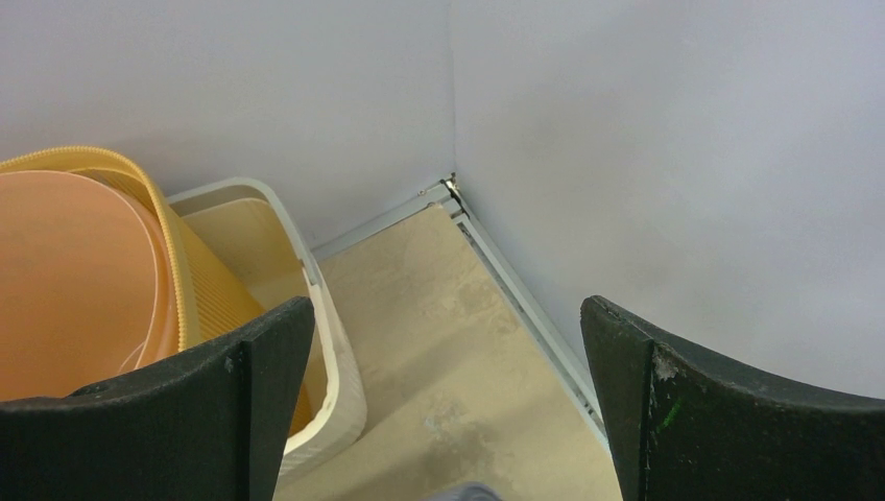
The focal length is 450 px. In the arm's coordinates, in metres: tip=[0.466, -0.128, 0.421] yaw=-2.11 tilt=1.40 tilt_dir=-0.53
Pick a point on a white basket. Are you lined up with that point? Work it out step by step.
White basket: pixel (232, 209)
Spot straight below the gripper: (467, 443)
Offset right in the image ≈ -0.238 m
Offset up in the image ≈ 0.212 m
Image right, in the arm's axes = (cos(yaw), sin(yaw)) = (cos(-2.11), sin(-2.11)) = (-0.513, -0.858)
Image up, in the arm's axes = (-sin(yaw), cos(yaw)) = (0.858, -0.513)
Move = offset right · image right + offset up · image up = -0.238 · (-0.513, -0.858) + 0.212 · (0.858, -0.513) = (0.304, 0.095) m
Target = tip + move = (0.466, -0.128) + (0.304, 0.095) = (0.770, -0.033) m
Distance to move = √(0.304² + 0.095²) = 0.318 m
Lined up (within 0.02 m)? 0.318 ≥ 0.02, so no
